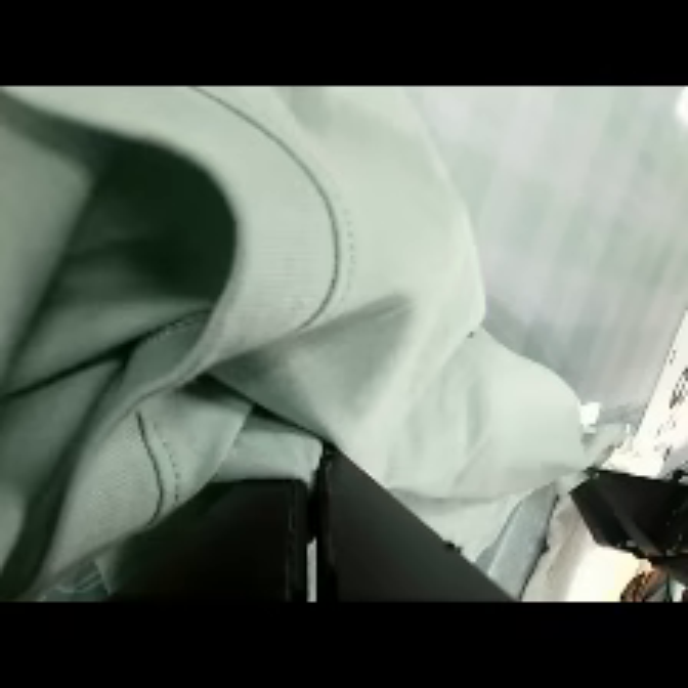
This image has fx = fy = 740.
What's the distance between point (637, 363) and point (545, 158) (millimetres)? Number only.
354
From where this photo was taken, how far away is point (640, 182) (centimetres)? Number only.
52
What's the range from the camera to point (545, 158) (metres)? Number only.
0.39
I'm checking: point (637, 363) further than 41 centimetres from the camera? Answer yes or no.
yes
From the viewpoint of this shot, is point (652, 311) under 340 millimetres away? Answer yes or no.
no
